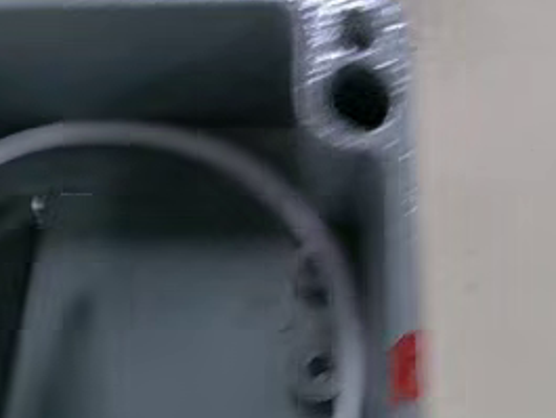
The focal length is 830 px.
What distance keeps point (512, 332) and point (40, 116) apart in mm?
68

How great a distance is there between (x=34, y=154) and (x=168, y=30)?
3.4cm

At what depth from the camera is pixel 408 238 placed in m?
0.074

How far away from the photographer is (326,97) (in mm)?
76

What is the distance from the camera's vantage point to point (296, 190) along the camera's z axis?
101 millimetres

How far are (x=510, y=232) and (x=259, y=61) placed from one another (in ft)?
0.158

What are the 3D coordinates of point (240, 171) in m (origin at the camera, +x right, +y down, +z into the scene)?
(-0.005, -0.005, 0.102)

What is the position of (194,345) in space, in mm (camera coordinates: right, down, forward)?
(-10, 17, 102)

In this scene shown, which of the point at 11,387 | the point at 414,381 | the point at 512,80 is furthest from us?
the point at 512,80

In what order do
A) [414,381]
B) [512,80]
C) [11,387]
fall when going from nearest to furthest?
[414,381] < [11,387] < [512,80]

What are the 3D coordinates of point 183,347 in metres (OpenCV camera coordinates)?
(-0.012, 0.017, 0.103)

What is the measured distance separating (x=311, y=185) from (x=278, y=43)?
0.067ft

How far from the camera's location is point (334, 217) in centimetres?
9.9

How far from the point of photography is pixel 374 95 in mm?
77

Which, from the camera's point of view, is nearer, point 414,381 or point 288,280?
point 414,381

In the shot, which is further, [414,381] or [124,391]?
[124,391]

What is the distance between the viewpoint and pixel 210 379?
10.2cm

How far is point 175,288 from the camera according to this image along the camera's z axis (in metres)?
0.103

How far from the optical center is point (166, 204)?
0.104 meters

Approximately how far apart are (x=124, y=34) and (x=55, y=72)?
12mm

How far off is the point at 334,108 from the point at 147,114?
0.106 feet

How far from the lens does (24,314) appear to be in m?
0.102

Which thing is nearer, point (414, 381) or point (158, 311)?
point (414, 381)
